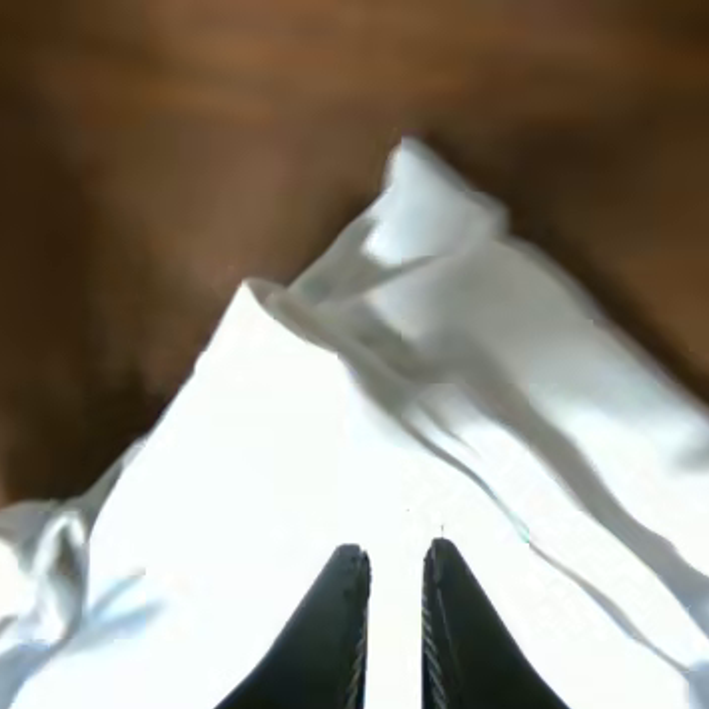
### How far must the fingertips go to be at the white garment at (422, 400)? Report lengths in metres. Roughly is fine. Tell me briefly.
Right now, the white garment at (422, 400) is 0.10 metres from the gripper tips.

